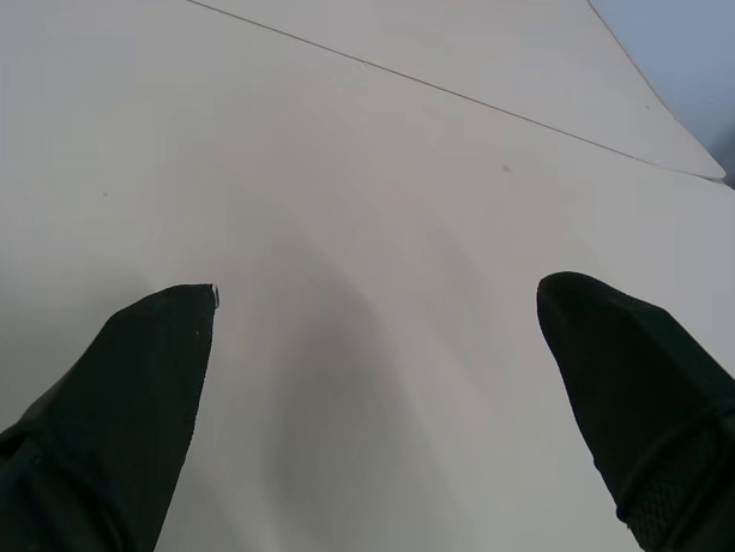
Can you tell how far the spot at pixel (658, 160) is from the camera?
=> Maybe 31.6 cm.
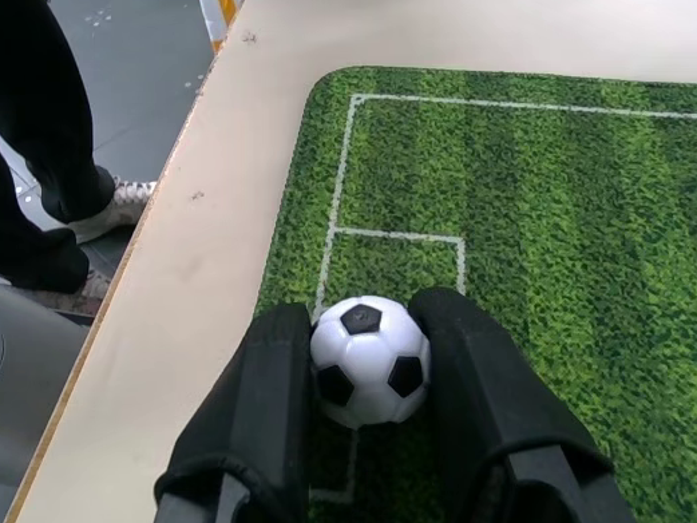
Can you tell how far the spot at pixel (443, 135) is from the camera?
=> Maybe 13.8 cm.
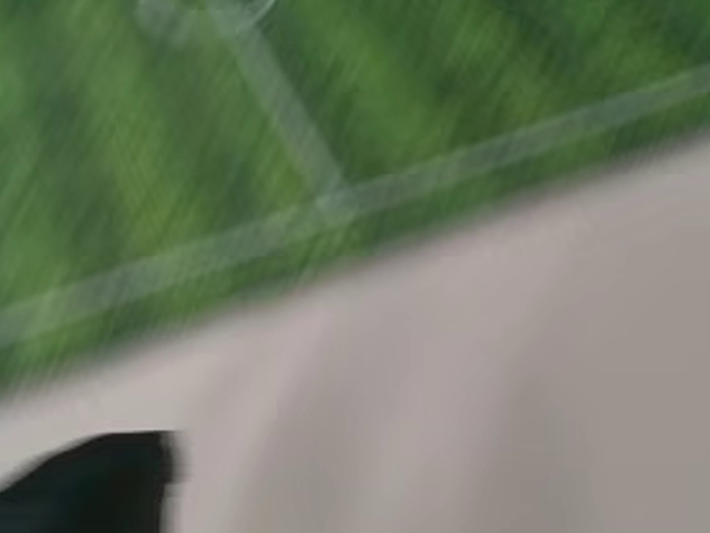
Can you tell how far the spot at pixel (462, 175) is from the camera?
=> Maybe 20.5 cm.
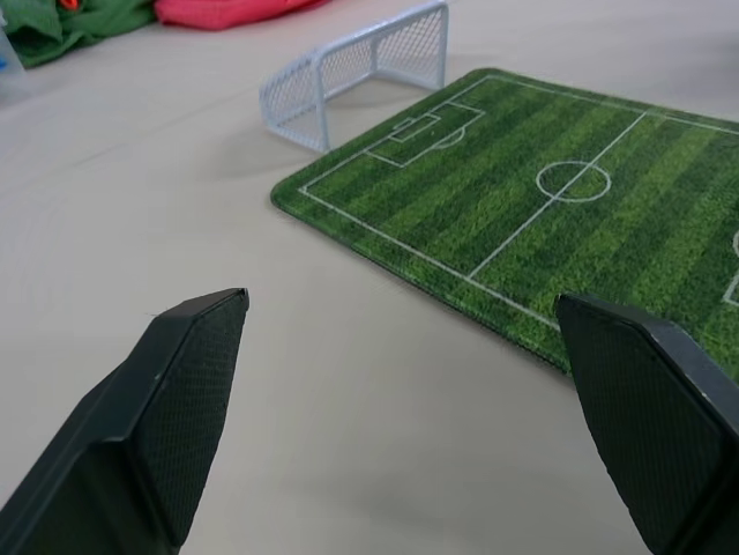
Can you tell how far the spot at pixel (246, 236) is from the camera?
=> Maybe 21.4 cm.
